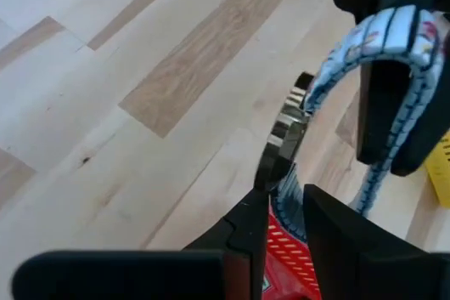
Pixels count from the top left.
Prompt: what in-plane offset gets the end effector aligned with the watch case at column 284, row 147 in the wrist cam view
Report lengths in m. Answer in JSON. Positive means right and down.
Response: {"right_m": -0.004, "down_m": -0.027}

